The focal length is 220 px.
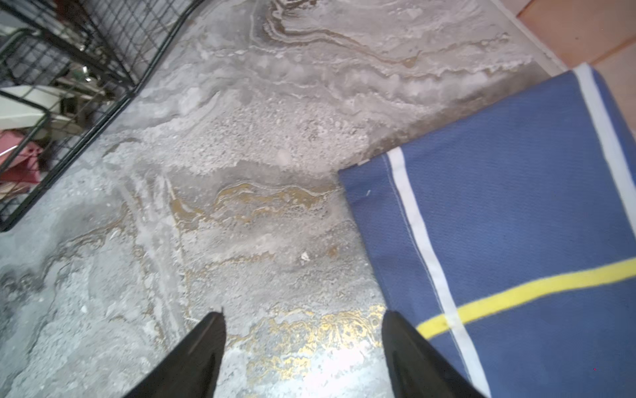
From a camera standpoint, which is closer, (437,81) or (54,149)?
(437,81)

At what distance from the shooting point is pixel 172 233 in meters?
0.19

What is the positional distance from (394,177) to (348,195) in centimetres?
3.3

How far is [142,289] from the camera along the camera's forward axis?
18.8 centimetres

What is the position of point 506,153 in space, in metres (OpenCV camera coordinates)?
(0.126, -0.026, 0.141)

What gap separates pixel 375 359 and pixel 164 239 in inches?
7.36

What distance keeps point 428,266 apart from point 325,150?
10.4 cm

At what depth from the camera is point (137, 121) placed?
0.20 m

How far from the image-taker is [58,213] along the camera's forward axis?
0.20 meters

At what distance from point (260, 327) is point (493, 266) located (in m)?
0.16

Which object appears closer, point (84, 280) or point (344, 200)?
point (344, 200)

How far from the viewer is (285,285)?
0.558 feet

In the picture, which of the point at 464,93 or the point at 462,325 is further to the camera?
the point at 464,93

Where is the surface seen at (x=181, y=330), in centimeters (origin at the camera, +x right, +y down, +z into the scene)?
(-10.4, 10.1, 18.1)

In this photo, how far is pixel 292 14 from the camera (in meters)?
0.18

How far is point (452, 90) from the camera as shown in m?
0.16

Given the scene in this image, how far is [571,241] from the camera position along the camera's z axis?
5.19 inches
